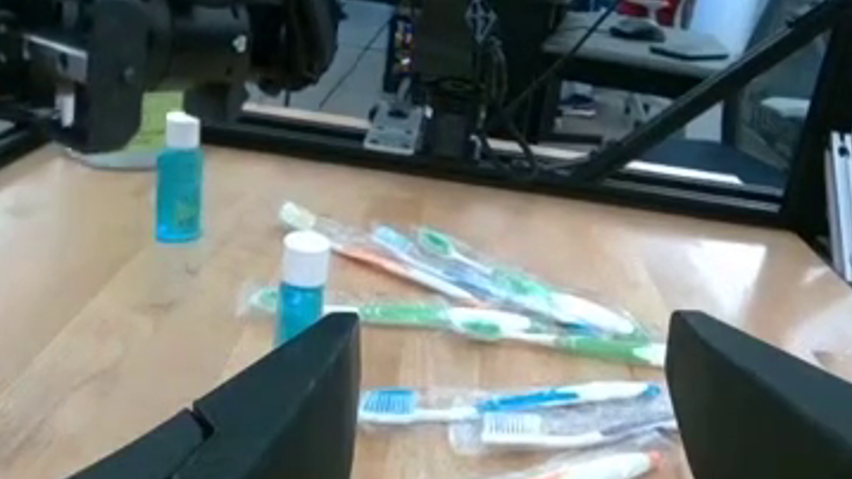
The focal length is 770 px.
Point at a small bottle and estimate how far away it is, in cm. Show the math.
Position in the image: (182, 187)
Opposite edges: (179, 113), (179, 241)
Apparent size = 241 - 113 = 128 px
True size ~ 9.2 cm
Depth = focal length * true size / apparent size = 770 * 9.2 / 128 = 55.3 cm
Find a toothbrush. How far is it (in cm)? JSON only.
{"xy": [600, 473], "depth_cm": 37.0}
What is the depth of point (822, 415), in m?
0.07
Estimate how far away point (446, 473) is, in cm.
35.9
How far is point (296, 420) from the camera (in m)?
0.08
